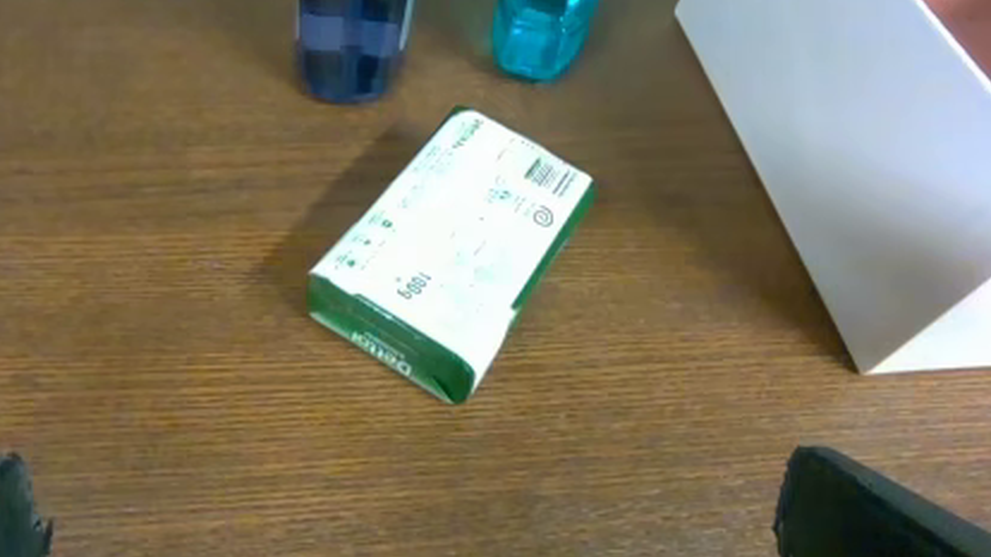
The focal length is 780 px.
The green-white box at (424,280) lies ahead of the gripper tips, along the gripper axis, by 0.124 m.
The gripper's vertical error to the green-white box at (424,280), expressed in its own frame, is 0.043 m down.
